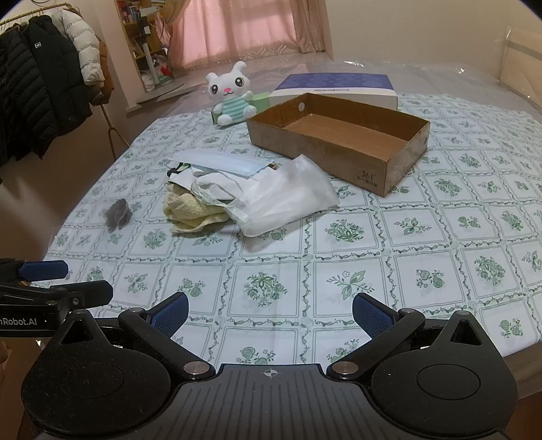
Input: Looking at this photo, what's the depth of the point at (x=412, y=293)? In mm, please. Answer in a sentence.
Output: Seen from the camera, the point at (x=412, y=293) lies at a depth of 252 mm.
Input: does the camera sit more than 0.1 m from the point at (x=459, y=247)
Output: Yes
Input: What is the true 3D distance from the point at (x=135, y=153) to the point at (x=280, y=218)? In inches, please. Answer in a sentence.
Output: In the real scene, the point at (x=135, y=153) and the point at (x=280, y=218) are separated by 23.5 in, point to point.
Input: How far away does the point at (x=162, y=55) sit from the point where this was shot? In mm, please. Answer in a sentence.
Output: The camera is separated from the point at (x=162, y=55) by 1748 mm.
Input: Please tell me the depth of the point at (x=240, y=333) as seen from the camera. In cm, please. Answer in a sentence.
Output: From the lens, the point at (x=240, y=333) is about 26.7 cm away.
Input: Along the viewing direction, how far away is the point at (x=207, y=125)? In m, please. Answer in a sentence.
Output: Looking through the camera, the point at (x=207, y=125) is about 0.704 m away.
